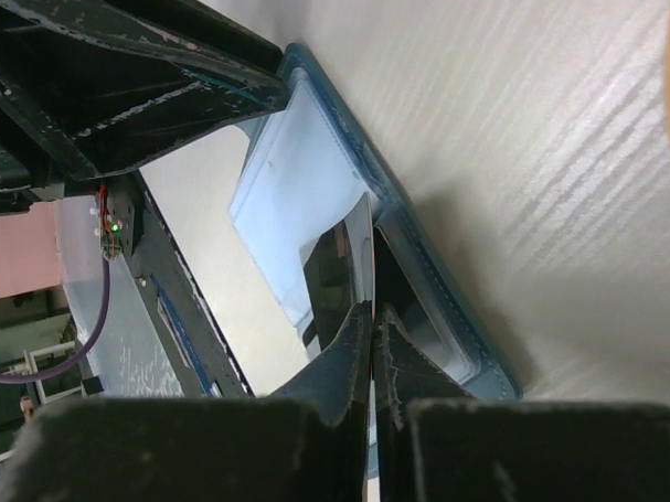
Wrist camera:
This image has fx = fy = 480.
Q1. Compared to the spot at pixel x=533, y=85, how much farther from the lens is the spot at pixel x=197, y=298, in m?
A1. Roughly 0.236 meters

Q2. From this vantage point, how far off is the spot at pixel x=587, y=179, in m?
A2. Roughly 0.111 meters

Q3. farther from camera: the spot at pixel x=61, y=227 than the spot at pixel x=42, y=339? Yes or no?
A3. No

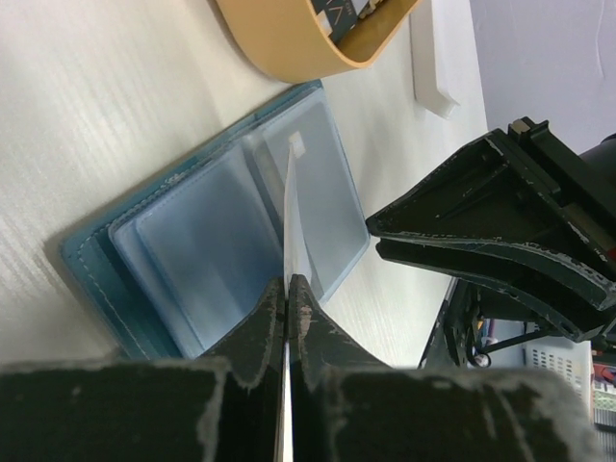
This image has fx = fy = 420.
Q4. From this vantage point, how far off is the spot at pixel x=552, y=38, in m?
A4. Roughly 0.578 meters

Q5. farther from camera: the spot at pixel x=548, y=428 than the spot at pixel x=101, y=116? Yes or no?
A5. No

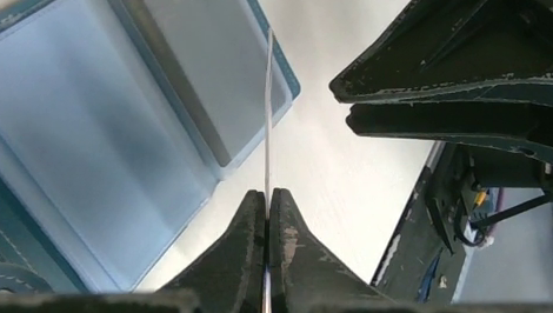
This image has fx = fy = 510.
Q6. From this vantage point, how far off is the spot at pixel x=157, y=51, in m?
A6. Roughly 0.193 meters

Q7. farther from camera: the spot at pixel x=141, y=88 than the spot at pixel x=261, y=119? Yes or no?
A7. No

